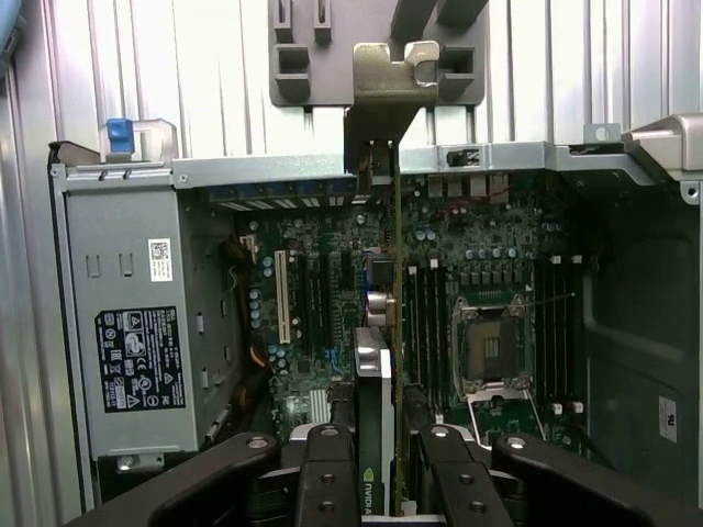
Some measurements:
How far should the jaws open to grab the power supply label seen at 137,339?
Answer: 49 millimeters
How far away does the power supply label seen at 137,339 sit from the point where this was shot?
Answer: 264 millimeters
